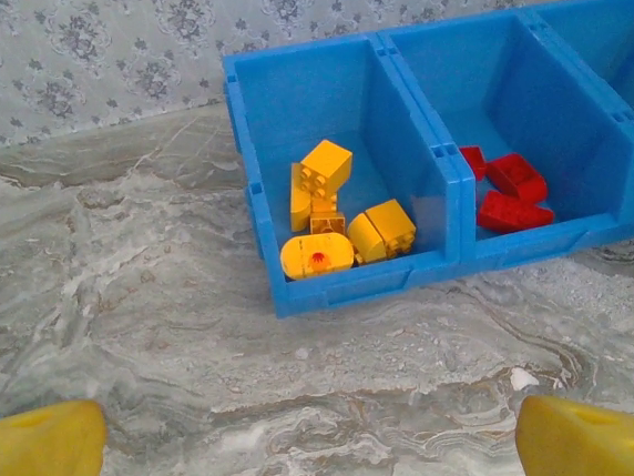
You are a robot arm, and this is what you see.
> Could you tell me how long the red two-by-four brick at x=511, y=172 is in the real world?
Around 6.2 centimetres long.
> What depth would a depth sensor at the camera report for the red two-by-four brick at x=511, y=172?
44.1 centimetres or so.
